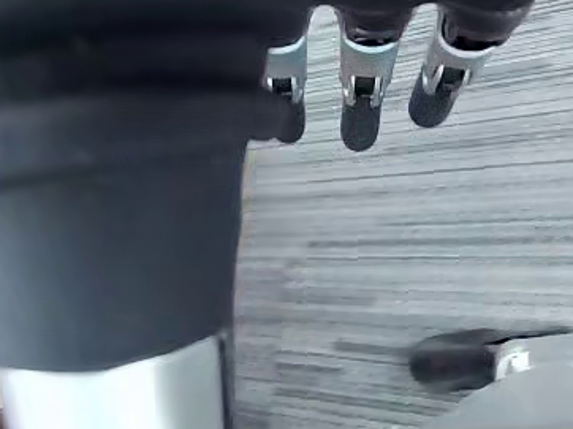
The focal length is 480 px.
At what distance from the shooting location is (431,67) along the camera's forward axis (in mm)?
164

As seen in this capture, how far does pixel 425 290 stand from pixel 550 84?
12.15 inches

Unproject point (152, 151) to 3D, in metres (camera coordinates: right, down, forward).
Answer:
(-0.014, -0.006, 0.050)

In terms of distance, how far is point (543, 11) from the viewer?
0.656 metres

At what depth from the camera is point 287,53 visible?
13.6 centimetres

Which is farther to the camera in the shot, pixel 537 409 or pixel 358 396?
pixel 358 396

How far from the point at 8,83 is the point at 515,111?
684 mm

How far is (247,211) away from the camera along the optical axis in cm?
79.0

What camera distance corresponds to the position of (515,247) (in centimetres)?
58.6

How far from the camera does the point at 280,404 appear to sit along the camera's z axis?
670 millimetres

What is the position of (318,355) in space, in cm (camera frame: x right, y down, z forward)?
(4.6, 20.2, 66.5)

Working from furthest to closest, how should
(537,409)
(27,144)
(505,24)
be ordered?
(537,409) > (505,24) > (27,144)

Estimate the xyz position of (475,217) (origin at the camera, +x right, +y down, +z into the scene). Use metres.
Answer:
(0.246, 0.005, 0.618)

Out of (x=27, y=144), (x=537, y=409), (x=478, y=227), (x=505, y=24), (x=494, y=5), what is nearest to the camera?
(x=27, y=144)

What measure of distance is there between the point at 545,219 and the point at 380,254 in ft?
0.687

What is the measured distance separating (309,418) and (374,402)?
9.8 centimetres

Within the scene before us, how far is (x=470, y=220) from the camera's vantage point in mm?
620

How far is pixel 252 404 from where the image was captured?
69.1 centimetres

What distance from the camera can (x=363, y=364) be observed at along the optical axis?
63.2cm

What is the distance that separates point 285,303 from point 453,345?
25.3 centimetres

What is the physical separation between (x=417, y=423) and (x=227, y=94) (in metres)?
0.618

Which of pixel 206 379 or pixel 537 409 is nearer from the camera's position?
pixel 206 379
